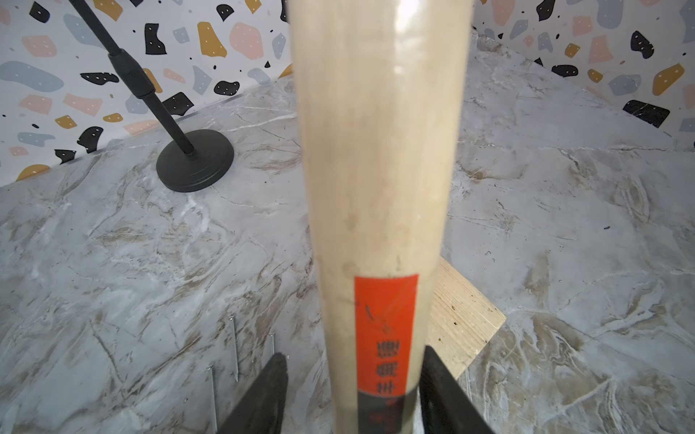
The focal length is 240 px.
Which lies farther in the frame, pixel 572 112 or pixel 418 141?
pixel 572 112

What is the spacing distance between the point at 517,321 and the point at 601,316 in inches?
3.27

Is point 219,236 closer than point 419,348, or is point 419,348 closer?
point 419,348

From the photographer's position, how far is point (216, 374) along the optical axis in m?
0.242

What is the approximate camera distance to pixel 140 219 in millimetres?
338

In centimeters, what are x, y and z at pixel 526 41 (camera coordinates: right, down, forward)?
(38.2, -35.9, 50.8)

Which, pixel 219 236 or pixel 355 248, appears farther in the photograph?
pixel 219 236

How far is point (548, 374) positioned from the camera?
22.4 cm

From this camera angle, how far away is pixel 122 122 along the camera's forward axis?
0.429 m

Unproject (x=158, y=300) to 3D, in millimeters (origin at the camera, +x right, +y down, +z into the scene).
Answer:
(-214, 80, 282)

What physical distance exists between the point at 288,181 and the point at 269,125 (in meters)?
0.126

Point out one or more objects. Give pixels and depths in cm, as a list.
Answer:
- grey marbled table (564, 187): 31.8 cm
- orange label (386, 331): 6.1 cm

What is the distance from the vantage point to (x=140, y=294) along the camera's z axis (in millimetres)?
286

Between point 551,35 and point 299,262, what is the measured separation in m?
0.621

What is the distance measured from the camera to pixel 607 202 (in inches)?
11.99

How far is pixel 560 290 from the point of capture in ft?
0.846

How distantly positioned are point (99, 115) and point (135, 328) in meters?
0.356

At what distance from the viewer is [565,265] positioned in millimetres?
270
